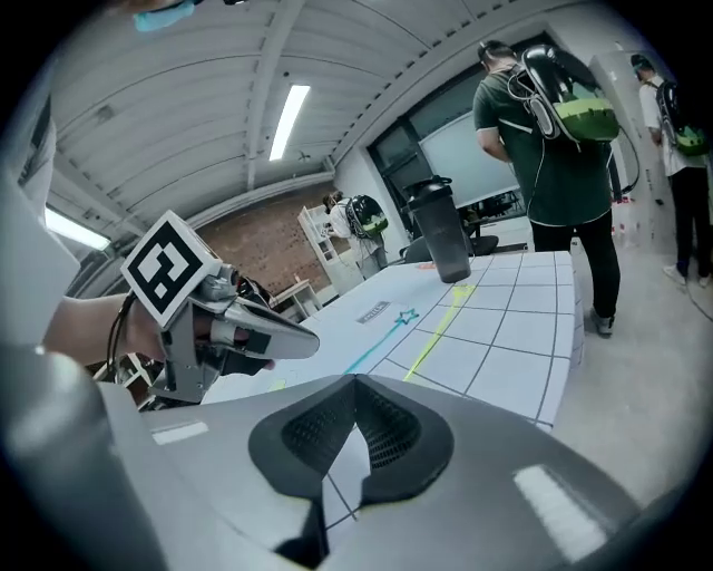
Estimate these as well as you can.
Checking: how far is pixel column 368, row 173 from the star stick located at column 391, row 331 in m? 3.47 m
Say how far pixel column 242, row 347 is from pixel column 225, row 222. In m, please. 3.57 m
Checking: how far is pixel column 289, row 242 from pixel column 418, row 171 in m? 2.75 m
Range to the star stick located at column 391, row 331 in m? 0.28 m
distance pixel column 492, row 163 and pixel column 211, row 338
In m, please. 3.10 m
